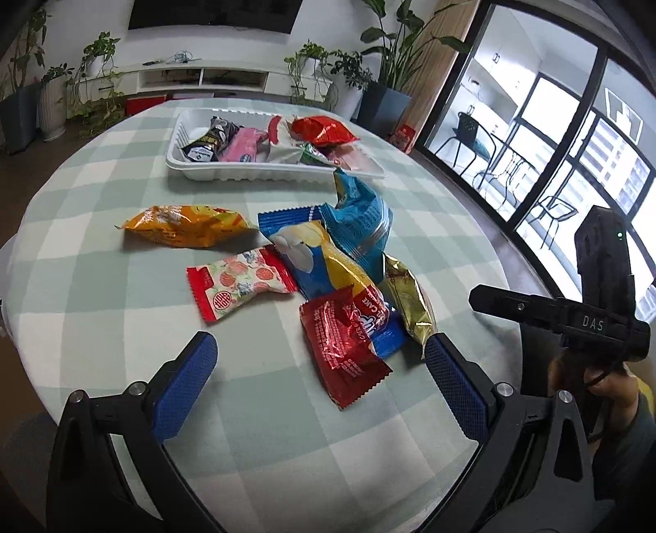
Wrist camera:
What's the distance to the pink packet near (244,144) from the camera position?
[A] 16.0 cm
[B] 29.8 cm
[B]
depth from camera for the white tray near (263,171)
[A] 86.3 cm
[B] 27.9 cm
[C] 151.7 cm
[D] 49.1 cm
[B]
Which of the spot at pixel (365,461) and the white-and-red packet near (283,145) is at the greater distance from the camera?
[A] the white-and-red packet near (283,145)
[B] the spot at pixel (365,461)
[A]
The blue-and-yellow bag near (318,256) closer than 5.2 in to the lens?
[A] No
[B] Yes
[A]
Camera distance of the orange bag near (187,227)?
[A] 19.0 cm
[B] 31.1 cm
[A]
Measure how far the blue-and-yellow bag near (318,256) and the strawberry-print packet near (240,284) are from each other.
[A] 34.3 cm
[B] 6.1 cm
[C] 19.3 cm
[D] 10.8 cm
[B]
